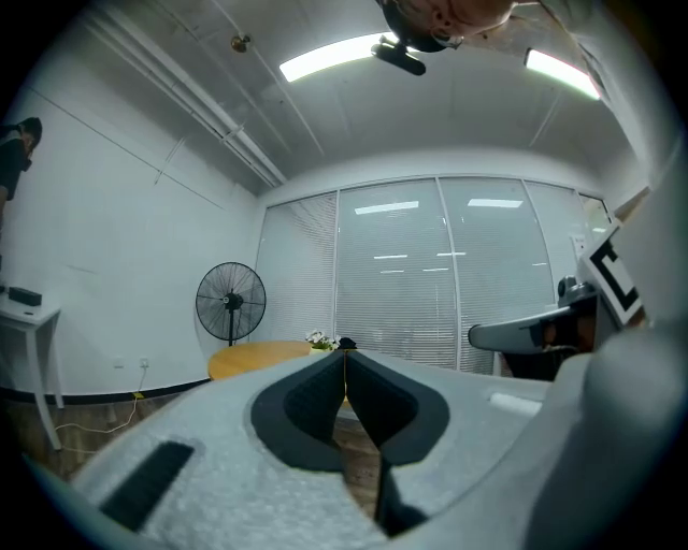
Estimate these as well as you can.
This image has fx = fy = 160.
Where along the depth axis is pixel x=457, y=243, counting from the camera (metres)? 1.308
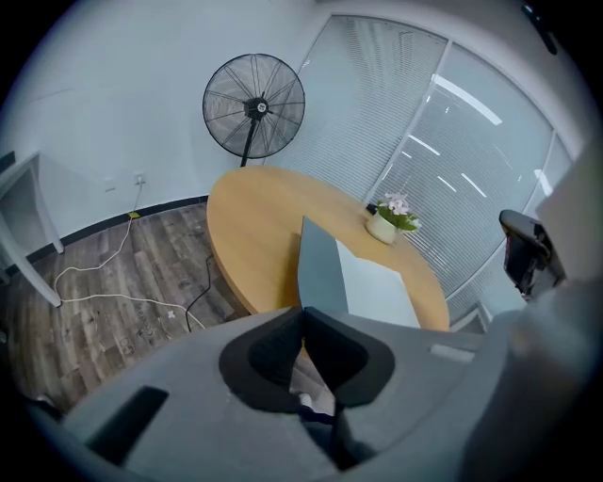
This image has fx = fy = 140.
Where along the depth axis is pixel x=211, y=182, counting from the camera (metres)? 1.268
